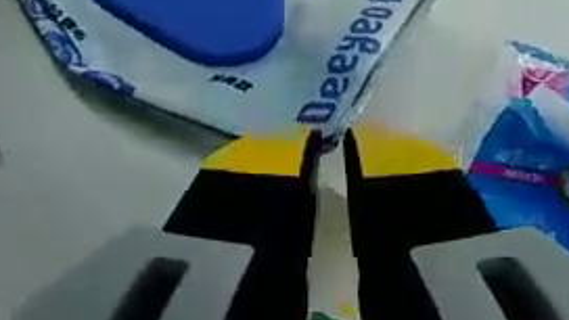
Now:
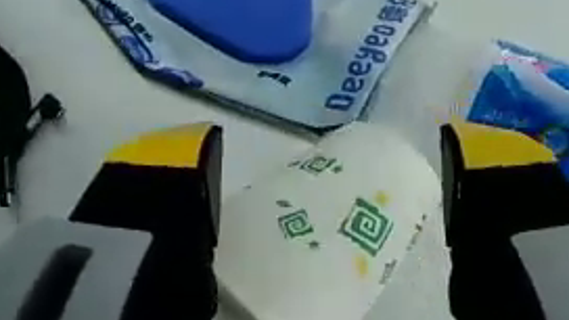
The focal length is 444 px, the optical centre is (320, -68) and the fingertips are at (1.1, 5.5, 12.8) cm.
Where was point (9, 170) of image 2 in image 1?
out of view
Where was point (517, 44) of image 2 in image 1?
[537, 47]
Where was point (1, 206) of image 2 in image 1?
out of view
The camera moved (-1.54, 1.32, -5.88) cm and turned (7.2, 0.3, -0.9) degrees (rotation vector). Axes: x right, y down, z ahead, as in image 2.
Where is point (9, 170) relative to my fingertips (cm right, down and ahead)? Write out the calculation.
Same point in image 1: out of view, so can't triangulate
Estimated depth ≈ 15.6 cm
Right of the camera ≈ -15.5 cm
Down from the camera ≈ 11.9 cm
Offset = (right, down, depth) − fingertips = (-15.5, 11.9, 15.6) − (1.1, 5.5, 12.8) = (-16.6, 6.4, 2.8) cm
If I closed now, would that point be between the fingertips? no
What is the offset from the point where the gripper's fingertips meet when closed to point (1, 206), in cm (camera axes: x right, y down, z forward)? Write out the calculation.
Same point in image 1: out of view, so can't triangulate
Estimated depth ≈ 14.0 cm
Right of the camera ≈ -15.3 cm
Down from the camera ≈ 13.2 cm
Offset = (right, down, depth) − fingertips = (-15.3, 13.2, 14.0) − (1.1, 5.5, 12.8) = (-16.4, 7.7, 1.2) cm
If I closed now, would that point be between the fingertips? no
